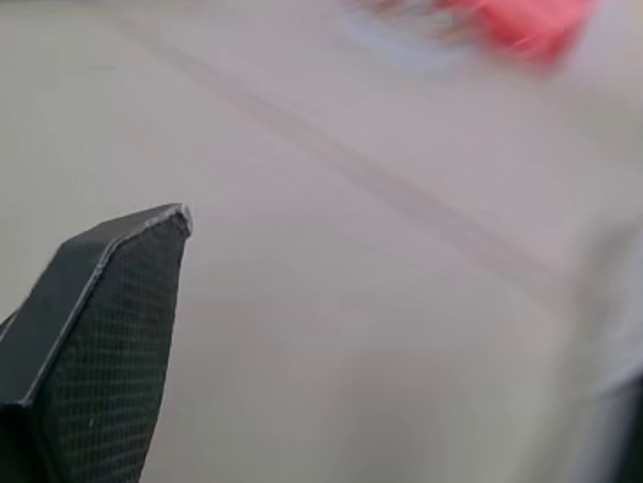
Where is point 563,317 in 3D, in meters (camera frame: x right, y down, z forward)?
(0.083, 0.026, 0.235)

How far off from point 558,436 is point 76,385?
164 mm

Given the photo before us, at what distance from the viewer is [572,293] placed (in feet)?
0.809

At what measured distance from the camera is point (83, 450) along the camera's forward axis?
2.73 inches

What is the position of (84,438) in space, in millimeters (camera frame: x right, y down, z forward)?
(-23, 19, 70)

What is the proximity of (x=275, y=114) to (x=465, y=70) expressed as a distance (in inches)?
5.16

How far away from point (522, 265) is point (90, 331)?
20.5 centimetres

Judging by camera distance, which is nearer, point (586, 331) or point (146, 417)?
point (146, 417)

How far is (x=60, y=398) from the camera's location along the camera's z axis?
2.56 inches

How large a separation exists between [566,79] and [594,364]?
0.224 metres

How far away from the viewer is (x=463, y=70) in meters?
0.362

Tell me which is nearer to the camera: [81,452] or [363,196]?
[81,452]

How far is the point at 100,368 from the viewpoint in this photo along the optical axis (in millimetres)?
73

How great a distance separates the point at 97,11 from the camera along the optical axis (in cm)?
31.2

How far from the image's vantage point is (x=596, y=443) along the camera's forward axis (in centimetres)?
19.9

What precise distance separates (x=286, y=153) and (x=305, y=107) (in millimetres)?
38

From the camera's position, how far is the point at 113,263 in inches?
2.98

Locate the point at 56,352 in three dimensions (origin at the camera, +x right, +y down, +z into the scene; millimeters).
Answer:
(-24, 10, 65)

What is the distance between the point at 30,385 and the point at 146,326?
0.086ft

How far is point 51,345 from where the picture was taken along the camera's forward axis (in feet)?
0.213
